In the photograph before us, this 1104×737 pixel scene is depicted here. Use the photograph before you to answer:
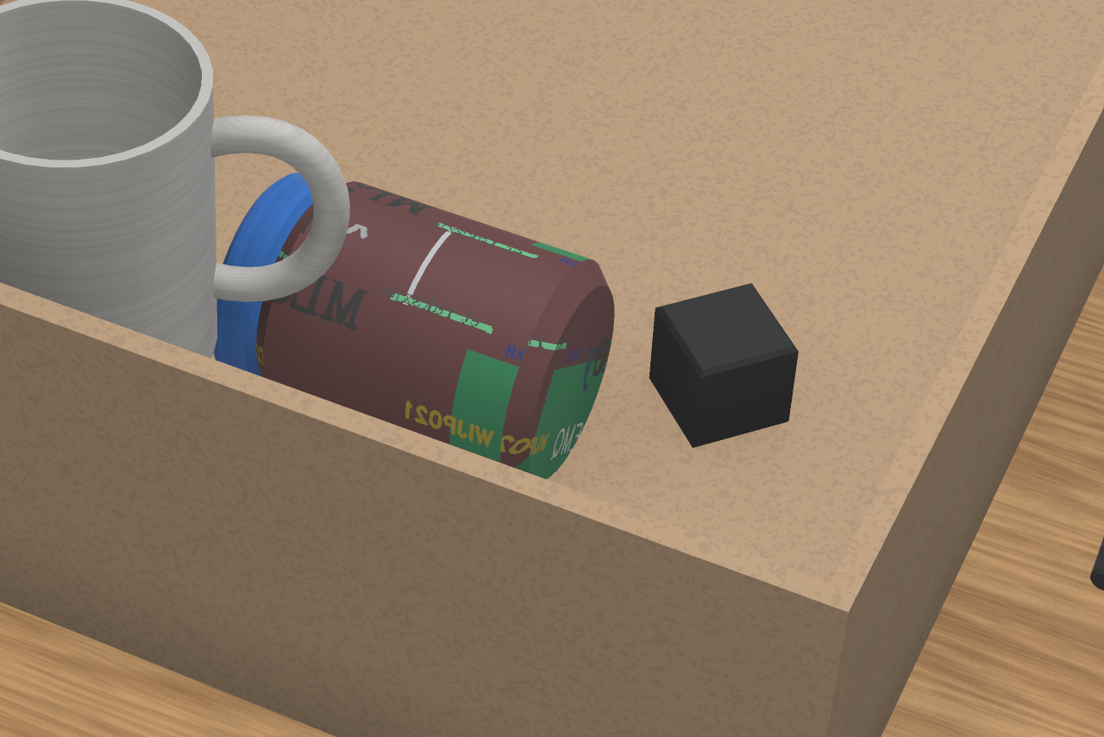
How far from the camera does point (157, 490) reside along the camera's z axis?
0.667 metres

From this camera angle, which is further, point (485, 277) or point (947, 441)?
point (485, 277)

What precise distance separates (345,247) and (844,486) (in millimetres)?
165

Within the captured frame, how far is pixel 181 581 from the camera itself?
2.259 ft

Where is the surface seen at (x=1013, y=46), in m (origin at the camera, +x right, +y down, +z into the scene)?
(0.165, -0.115, 0.934)

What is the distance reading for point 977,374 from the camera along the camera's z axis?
0.656 m

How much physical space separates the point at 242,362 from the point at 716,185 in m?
0.195

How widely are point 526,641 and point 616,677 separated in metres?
0.024

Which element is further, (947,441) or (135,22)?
(135,22)

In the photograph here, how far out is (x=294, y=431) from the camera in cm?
62.8

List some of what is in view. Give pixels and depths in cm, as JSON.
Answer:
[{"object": "block", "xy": [723, 364], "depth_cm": 76.3}, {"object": "mug", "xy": [147, 197], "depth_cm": 67.1}]

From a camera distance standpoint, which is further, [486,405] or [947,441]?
[486,405]

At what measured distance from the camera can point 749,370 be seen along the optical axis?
0.767 metres

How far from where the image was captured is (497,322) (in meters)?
0.722

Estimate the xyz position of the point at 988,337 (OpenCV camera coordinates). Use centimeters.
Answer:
(10.9, -0.8, 65.2)

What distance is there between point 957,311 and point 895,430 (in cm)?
6.0

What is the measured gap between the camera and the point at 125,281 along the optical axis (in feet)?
2.250

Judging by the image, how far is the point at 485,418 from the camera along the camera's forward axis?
2.373 feet
